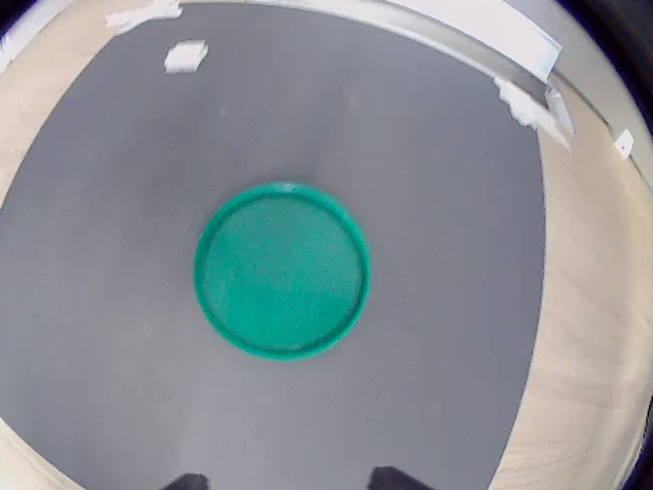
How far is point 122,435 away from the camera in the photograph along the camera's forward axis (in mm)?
158

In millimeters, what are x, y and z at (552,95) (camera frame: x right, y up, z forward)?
(268, 185, 307)

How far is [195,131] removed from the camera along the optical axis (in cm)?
21.7

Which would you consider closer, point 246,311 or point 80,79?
point 246,311

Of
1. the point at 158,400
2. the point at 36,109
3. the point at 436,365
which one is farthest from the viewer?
the point at 36,109

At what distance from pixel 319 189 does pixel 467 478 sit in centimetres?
19.2

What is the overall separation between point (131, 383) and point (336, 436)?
109mm

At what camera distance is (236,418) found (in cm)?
17.2

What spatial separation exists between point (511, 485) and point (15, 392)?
342 mm

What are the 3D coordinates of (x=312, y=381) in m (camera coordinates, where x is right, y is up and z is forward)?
(-0.006, -0.066, 0.183)

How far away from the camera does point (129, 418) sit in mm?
163

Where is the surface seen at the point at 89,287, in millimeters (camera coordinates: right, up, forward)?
(-132, -21, 181)

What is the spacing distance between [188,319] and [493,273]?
0.173m

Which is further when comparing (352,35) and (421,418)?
(352,35)

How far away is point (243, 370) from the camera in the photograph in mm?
180

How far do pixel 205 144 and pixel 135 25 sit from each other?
202mm

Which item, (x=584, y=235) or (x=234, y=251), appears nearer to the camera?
(x=234, y=251)

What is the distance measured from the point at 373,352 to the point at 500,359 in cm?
8.1

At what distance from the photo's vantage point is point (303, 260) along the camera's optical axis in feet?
0.654

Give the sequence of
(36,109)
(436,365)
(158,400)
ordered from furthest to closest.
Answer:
(36,109) > (436,365) > (158,400)

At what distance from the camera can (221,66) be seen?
0.237m

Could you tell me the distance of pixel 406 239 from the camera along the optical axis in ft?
0.694

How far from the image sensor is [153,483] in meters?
0.152
